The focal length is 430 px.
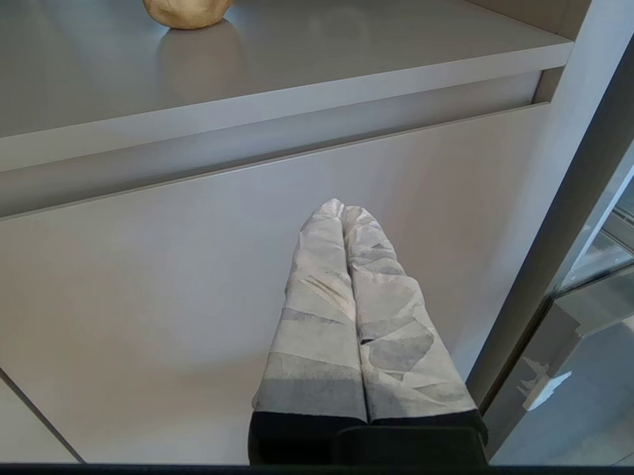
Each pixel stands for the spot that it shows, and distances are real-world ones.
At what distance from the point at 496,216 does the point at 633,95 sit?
0.502ft

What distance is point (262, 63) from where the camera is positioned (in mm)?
293

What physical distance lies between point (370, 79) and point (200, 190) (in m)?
0.135

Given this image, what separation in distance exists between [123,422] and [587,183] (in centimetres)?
53.0

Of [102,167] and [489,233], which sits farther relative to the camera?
[489,233]

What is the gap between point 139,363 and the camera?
0.366 metres

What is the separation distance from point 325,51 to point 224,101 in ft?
0.313

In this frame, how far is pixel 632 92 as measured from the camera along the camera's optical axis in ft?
1.268

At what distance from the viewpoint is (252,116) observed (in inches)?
10.62

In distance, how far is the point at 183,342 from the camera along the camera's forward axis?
1.219 ft

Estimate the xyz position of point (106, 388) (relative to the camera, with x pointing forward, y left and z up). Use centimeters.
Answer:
(36.9, 18.4, -13.3)

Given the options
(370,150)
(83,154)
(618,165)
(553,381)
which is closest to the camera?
(83,154)

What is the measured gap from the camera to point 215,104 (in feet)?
0.840

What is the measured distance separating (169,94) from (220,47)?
0.248 feet

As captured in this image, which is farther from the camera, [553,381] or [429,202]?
[553,381]

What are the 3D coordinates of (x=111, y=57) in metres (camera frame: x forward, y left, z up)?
(0.293, 0.141, 0.124)

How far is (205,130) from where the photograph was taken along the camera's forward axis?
0.263 meters

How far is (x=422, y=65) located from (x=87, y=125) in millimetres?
215

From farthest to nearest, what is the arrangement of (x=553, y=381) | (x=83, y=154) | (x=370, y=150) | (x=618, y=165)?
(x=553, y=381) > (x=618, y=165) > (x=370, y=150) > (x=83, y=154)

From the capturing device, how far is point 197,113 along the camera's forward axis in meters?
0.255

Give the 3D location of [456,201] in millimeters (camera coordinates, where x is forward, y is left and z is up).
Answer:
(401, -128, 33)

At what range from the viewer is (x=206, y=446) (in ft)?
1.673

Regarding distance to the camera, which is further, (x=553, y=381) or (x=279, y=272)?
(x=553, y=381)
